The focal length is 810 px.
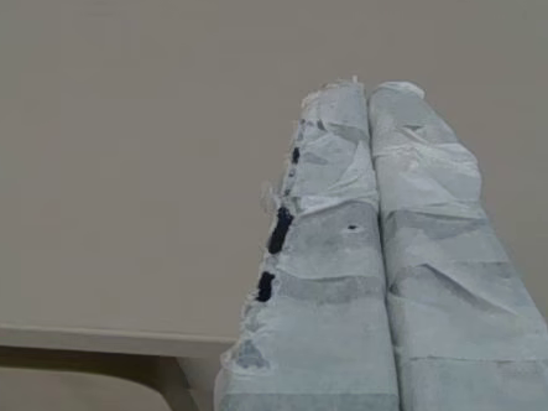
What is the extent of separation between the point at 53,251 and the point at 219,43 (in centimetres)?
9.5

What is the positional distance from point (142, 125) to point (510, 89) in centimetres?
12.7

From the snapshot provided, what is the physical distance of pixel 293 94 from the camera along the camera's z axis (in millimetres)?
275

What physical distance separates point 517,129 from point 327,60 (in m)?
0.070

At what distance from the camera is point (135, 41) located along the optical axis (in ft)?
0.961

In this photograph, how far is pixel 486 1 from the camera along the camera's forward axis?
29.3cm

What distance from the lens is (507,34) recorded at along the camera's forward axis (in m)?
0.285

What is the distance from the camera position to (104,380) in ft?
0.792

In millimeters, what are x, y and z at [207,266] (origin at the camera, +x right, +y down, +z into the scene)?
(-20, 18, 248)

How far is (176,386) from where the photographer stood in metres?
0.243

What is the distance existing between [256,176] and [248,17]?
0.068m

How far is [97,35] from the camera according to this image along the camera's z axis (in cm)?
29.5

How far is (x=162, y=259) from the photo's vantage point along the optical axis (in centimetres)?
25.1

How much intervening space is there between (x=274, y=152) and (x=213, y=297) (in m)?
0.053

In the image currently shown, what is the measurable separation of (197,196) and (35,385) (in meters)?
0.075

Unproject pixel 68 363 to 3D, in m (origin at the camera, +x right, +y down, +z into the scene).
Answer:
(-0.060, 0.046, 0.242)

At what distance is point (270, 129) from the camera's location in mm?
271

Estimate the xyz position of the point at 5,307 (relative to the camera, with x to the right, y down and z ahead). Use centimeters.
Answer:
(-8.0, 3.0, 24.6)
